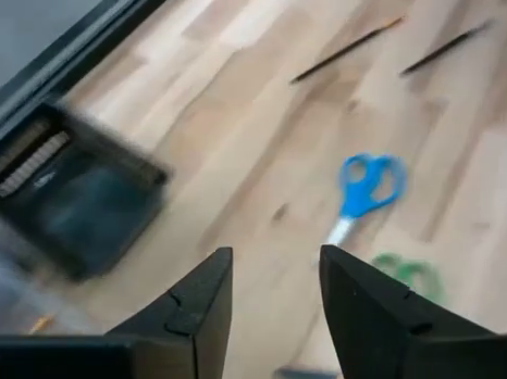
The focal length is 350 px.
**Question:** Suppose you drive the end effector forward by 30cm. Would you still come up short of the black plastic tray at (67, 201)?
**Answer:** no

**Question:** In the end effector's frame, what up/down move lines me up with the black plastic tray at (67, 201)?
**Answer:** down by 6.0cm

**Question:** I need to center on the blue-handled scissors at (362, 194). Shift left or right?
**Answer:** right

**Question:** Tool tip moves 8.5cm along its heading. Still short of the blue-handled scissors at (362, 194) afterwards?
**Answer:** yes

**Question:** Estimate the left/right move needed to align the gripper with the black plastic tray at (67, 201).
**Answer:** left by 17.8cm

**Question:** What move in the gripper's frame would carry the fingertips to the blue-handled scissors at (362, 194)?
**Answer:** right by 9.7cm, down by 5.1cm, forward by 20.8cm

